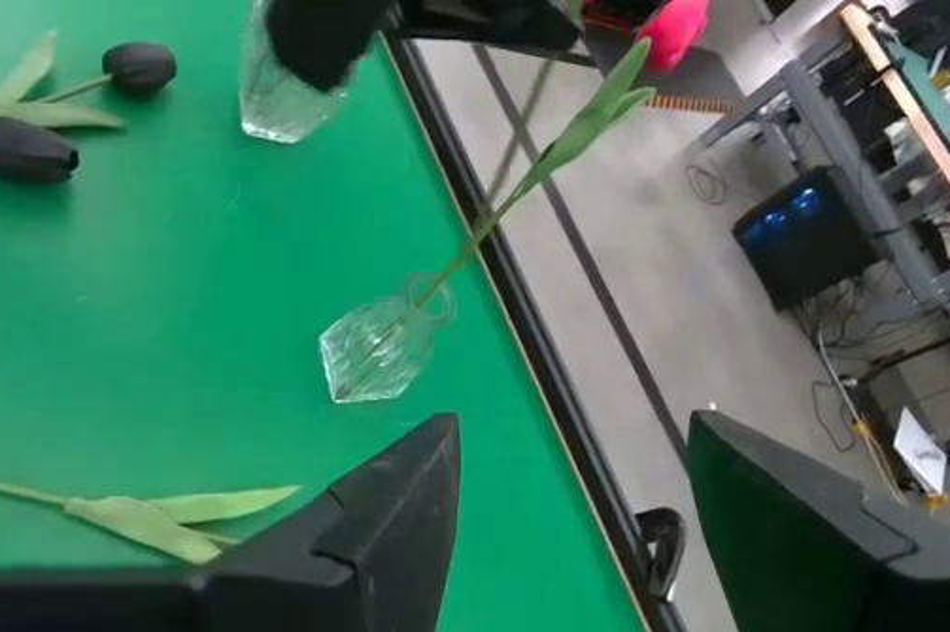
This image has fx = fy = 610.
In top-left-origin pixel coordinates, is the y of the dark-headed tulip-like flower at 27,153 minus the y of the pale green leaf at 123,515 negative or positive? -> negative
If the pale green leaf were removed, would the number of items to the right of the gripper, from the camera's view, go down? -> no
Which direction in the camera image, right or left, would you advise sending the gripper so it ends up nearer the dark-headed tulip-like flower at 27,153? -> left
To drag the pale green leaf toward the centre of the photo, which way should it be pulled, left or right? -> right
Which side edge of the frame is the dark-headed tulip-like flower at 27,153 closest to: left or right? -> left
